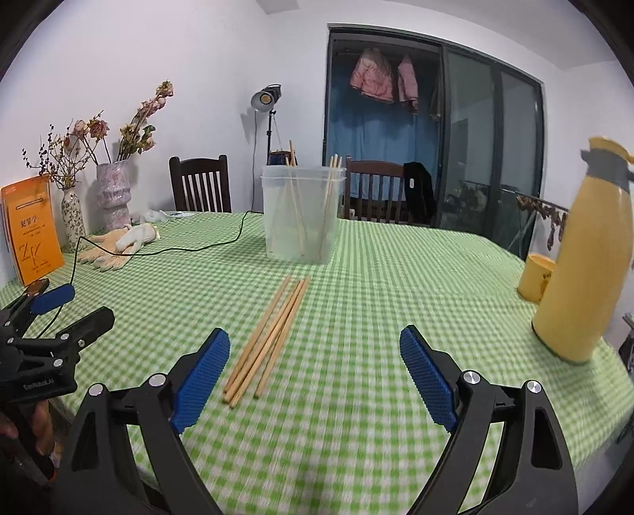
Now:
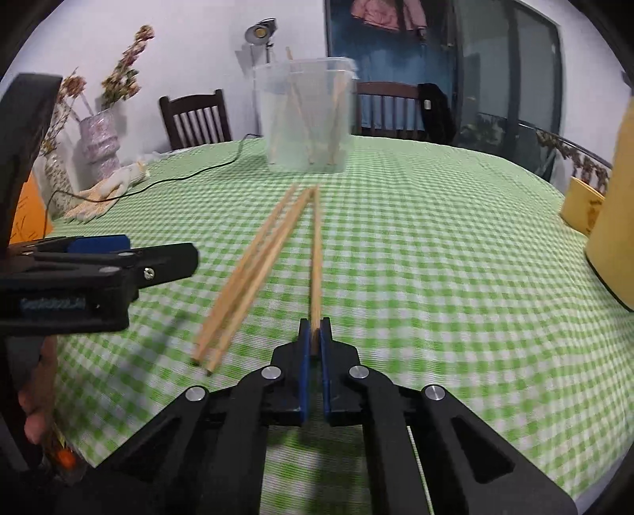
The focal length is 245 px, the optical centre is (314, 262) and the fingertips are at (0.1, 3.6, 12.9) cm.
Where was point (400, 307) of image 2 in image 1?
[355, 393]
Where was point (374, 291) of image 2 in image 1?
[339, 379]
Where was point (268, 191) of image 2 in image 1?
[267, 279]
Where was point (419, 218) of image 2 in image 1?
[382, 309]
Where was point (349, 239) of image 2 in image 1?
[326, 330]
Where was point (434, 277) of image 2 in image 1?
[385, 365]
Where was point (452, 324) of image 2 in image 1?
[392, 406]
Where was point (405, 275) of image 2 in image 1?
[364, 363]
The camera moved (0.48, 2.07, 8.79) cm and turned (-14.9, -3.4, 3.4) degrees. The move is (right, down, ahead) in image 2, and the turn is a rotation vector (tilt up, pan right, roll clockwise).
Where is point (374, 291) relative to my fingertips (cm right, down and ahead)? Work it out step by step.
In image 1: (339, 379)
Lens distortion: too large to triangulate
Depth by eye ≈ 15.5 cm
Right of the camera = (x − centre x) × depth / focal length = (374 − 314) × 15.5 / 245 = 3.8 cm
Down from the camera = (y − centre y) × depth / focal length = (291 − 262) × 15.5 / 245 = 1.8 cm
Offset = (right, down, depth) − fingertips = (3.8, 1.8, 15.5) − (0.1, 3.6, 12.9) = (3.7, -1.8, 2.6) cm
Would the fingertips close on that exact spot? no
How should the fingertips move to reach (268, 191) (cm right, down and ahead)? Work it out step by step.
In image 1: (267, 279)
Lens distortion: too large to triangulate
Depth by eye ≈ 29.9 cm
Right of the camera ≈ -5.9 cm
Down from the camera ≈ -9.0 cm
Offset = (right, down, depth) − fingertips = (-5.9, -9.0, 29.9) − (0.1, 3.6, 12.9) = (-6.0, -12.6, 17.0) cm
Would the fingertips close on that exact spot? no
